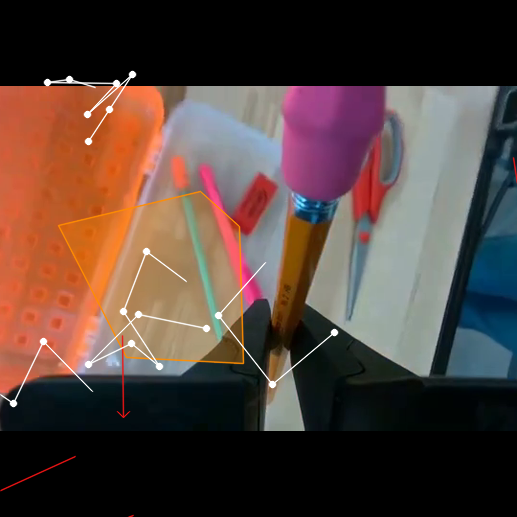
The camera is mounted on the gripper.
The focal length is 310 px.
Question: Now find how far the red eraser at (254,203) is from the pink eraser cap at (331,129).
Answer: 21.4 centimetres

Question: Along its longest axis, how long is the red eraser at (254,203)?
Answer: 5.1 centimetres

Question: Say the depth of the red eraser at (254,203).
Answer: 25.7 centimetres

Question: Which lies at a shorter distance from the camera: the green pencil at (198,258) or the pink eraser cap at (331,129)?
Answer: The pink eraser cap

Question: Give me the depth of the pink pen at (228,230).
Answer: 25.2 centimetres

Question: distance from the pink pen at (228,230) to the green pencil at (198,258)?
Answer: 3.4 centimetres

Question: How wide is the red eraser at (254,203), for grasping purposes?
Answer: 2.1 centimetres

